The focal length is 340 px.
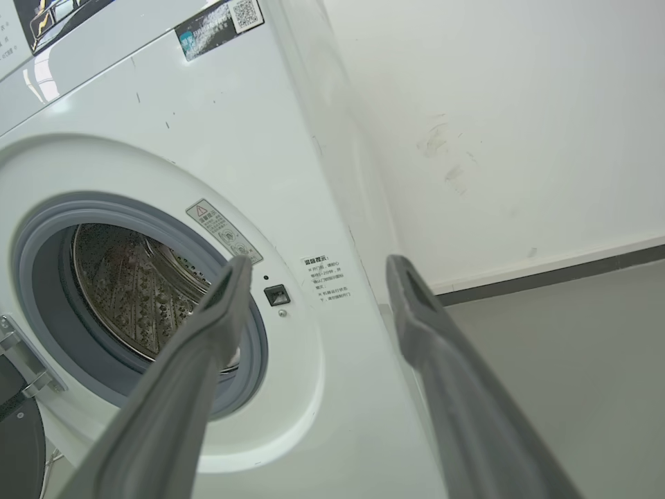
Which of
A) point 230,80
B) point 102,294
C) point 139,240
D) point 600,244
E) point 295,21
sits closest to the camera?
point 230,80

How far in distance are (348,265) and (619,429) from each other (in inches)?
23.41

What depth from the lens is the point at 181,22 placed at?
0.237 m

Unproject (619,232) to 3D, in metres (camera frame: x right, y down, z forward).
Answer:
(0.692, -0.041, 0.847)

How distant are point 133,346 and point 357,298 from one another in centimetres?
44.5

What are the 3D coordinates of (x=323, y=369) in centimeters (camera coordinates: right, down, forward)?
(-1.0, 12.6, 36.6)

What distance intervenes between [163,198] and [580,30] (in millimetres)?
855

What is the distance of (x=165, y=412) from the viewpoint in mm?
62

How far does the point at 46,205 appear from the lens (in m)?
0.346

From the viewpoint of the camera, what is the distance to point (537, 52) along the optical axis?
717mm

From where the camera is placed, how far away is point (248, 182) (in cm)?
28.2

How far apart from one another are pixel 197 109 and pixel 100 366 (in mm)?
437

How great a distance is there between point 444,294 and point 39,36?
964mm

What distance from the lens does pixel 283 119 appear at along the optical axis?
257mm

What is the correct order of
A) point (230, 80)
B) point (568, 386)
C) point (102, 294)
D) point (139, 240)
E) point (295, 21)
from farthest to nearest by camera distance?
point (139, 240) > point (568, 386) > point (102, 294) > point (295, 21) > point (230, 80)

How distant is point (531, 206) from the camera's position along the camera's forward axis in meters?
0.852

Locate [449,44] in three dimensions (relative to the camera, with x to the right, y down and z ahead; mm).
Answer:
(247, -438, 730)

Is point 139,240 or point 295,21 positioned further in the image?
point 139,240

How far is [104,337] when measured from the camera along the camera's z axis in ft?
1.719

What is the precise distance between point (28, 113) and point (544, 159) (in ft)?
3.029

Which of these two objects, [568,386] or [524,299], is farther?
[524,299]

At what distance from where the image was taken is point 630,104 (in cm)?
73.7

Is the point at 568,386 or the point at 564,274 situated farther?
the point at 564,274
